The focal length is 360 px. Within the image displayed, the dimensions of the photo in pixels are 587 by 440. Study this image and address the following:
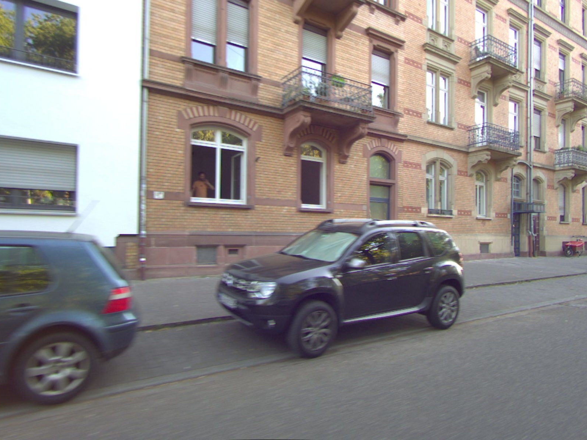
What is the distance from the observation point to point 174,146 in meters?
9.13

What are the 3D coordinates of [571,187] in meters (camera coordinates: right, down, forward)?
(16.52, -1.85, 22.45)

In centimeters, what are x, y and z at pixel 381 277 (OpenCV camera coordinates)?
(127, 80, 529)

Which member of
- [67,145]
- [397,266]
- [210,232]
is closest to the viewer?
[397,266]

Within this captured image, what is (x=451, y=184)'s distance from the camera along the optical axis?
1580 cm

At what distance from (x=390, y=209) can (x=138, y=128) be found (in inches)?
362

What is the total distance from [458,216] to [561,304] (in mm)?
8656

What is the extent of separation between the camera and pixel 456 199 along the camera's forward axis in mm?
16037

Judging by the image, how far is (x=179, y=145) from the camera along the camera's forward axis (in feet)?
30.3

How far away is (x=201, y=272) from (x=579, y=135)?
25526 millimetres

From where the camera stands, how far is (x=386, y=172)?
1389 cm

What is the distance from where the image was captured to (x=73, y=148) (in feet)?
26.2

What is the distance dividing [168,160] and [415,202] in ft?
31.8

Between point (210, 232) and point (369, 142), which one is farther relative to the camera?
point (369, 142)

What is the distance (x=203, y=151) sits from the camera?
50.6 feet

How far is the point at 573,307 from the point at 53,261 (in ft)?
29.3

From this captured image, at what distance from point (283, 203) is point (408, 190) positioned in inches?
227

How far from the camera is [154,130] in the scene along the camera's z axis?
8.89 meters

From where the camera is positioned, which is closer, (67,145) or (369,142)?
(67,145)

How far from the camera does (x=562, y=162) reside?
67.1 feet

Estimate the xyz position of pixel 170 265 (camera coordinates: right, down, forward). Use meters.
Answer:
(-3.10, 1.09, 8.93)

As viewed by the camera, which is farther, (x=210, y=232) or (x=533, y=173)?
(x=533, y=173)

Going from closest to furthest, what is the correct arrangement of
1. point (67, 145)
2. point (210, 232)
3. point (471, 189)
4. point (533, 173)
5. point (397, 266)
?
1. point (397, 266)
2. point (67, 145)
3. point (210, 232)
4. point (471, 189)
5. point (533, 173)
